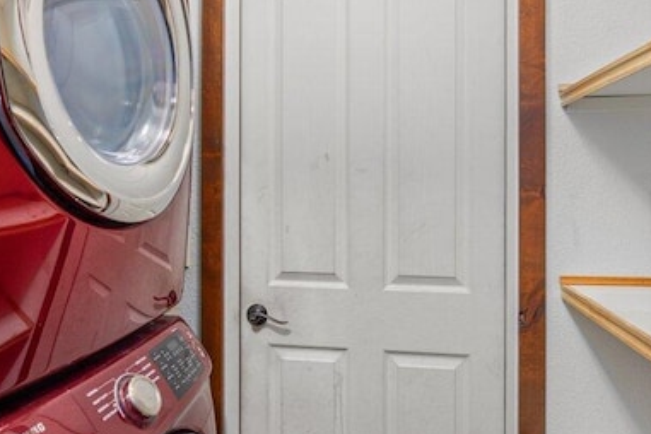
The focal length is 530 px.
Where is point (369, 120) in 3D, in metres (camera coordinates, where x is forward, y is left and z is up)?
(1.49, -0.13, 0.28)

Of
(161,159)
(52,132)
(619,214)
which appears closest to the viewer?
(52,132)

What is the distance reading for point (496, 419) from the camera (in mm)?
1477

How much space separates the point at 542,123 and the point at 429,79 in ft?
1.07

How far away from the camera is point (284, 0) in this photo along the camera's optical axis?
5.03 feet

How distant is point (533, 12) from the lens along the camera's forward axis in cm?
133

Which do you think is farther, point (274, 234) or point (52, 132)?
point (274, 234)

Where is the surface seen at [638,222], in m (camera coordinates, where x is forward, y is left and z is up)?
(1.33, -0.78, -0.01)

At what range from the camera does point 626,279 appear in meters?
1.34

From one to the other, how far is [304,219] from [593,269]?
77 cm

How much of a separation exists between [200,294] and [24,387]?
0.85 m

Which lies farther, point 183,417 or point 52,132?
point 183,417

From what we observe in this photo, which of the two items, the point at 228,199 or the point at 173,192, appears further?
the point at 228,199

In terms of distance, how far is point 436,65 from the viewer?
4.82ft

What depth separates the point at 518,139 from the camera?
1360 mm

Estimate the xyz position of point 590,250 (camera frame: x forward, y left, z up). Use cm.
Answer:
(135, -67, -8)

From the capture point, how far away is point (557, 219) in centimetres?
136

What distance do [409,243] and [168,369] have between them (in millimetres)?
806

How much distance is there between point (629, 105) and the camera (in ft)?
4.31

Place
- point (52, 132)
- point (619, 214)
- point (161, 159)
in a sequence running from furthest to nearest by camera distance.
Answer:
point (619, 214)
point (161, 159)
point (52, 132)

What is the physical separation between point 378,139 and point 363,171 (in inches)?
4.0

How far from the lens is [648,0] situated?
1.31 metres

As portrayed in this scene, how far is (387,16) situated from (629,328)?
1.00m
